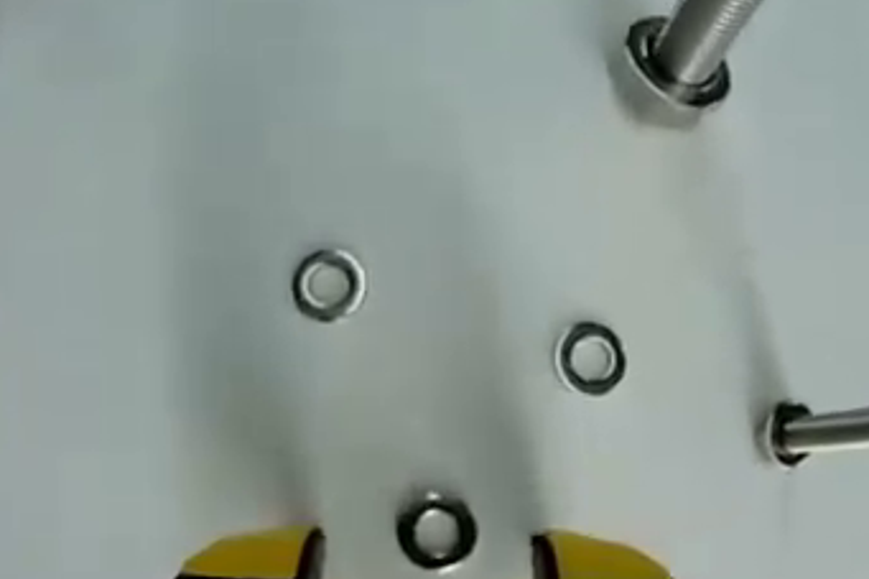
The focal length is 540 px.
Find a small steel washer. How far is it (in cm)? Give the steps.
Position in the image: (330, 258)
Edge pixels: (330, 248), (330, 320)
Size in pixels = 320 − 248 = 72 px
True size ≈ 1.9 cm
Distance = focal length × true size / size in pixels = 540 × 1.9 / 72 = 14.2 cm
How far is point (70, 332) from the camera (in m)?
0.137
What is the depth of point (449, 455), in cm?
12.7
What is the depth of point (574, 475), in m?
0.125
